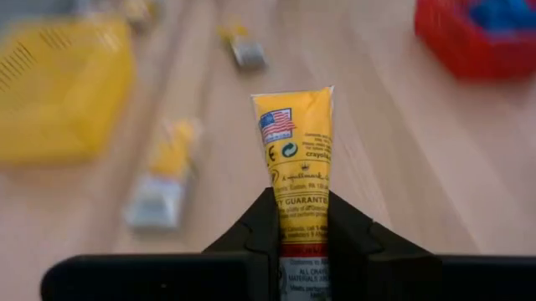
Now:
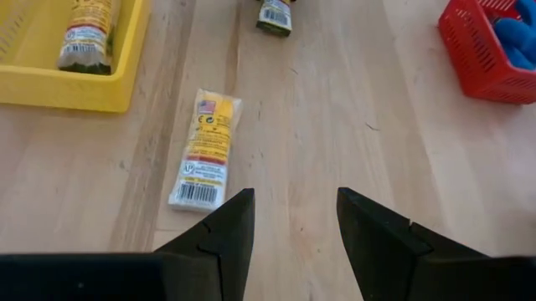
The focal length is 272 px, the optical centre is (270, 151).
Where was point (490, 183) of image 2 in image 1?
[509, 164]
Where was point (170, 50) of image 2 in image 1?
[149, 99]
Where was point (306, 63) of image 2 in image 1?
[275, 86]
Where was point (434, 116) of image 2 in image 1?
[421, 107]
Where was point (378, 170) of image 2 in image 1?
[360, 168]
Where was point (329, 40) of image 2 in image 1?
[299, 64]
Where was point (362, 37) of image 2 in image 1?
[333, 55]
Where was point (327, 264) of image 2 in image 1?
hidden
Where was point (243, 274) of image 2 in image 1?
on the gripper
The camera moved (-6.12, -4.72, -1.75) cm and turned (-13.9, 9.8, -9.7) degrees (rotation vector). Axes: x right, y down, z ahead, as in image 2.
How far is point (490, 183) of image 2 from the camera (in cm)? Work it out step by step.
Same point in image 1: (509, 164)
Lens distortion: small
Without the rotation = (509, 164) rotated by (13.9, -9.8, 9.7) degrees = (437, 132)
Parallax in x = 437 - 490 = -53 px
Pixels from centre = 437 - 270 = 167 px
Depth = (focal length * move right - pixels from centre * move ahead) / parallax = (272 * (-6.12) - 167 * (-1.75)) / (-53) = (-1664.64 - (-292.25)) / (-53) = -1372.39 / (-53) = 25.9 cm
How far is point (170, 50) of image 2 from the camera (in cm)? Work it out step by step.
Same point in image 1: (149, 99)
Lens distortion: small
Without the rotation = (149, 99) rotated by (13.9, -9.8, 9.7) degrees = (92, -13)
Parallax in x = 92 - 170 = -78 px
Pixels from centre = 92 - 270 = -178 px
Depth = (focal length * move right - pixels from centre * move ahead) / parallax = (272 * (-6.12) - (-178) * (-1.75)) / (-78) = (-1664.64 - 311.5) / (-78) = -1976.14 / (-78) = 25.3 cm
